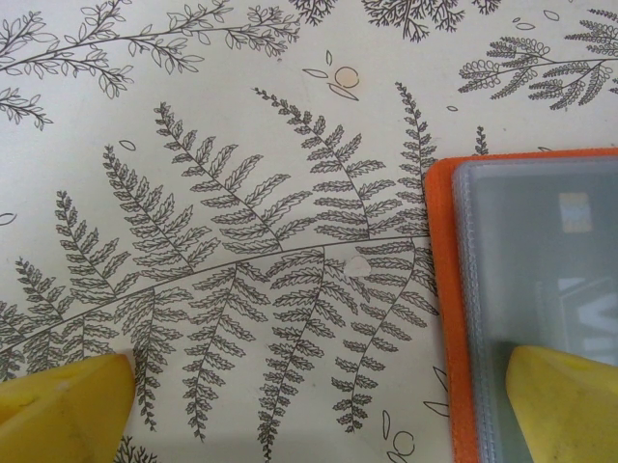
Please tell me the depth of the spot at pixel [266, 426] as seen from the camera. 10 centimeters.
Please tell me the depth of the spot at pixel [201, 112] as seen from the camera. 11 centimeters.
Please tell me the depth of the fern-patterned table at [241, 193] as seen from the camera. 11 centimeters.
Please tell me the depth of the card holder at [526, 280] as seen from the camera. 10 centimeters.
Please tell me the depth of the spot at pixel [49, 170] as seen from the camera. 11 centimeters.
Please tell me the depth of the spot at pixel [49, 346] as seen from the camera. 10 centimeters.
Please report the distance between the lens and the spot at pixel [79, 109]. 11 centimeters.
